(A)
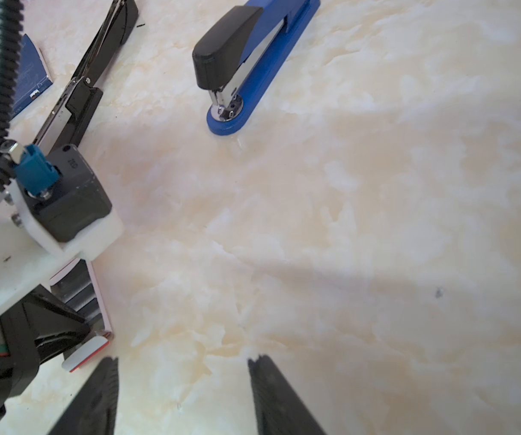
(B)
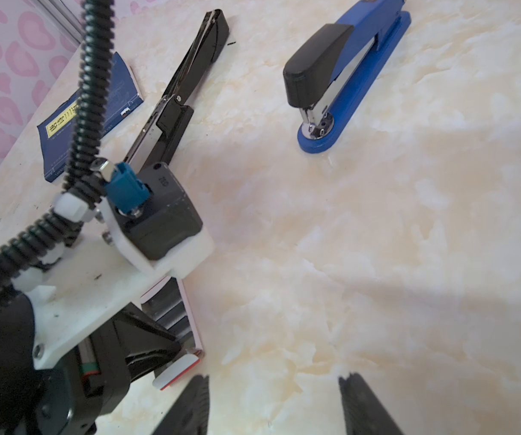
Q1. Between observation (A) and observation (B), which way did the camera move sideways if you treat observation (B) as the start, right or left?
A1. right

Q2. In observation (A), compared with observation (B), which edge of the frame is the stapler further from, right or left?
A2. right

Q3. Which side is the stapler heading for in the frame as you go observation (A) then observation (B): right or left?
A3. right

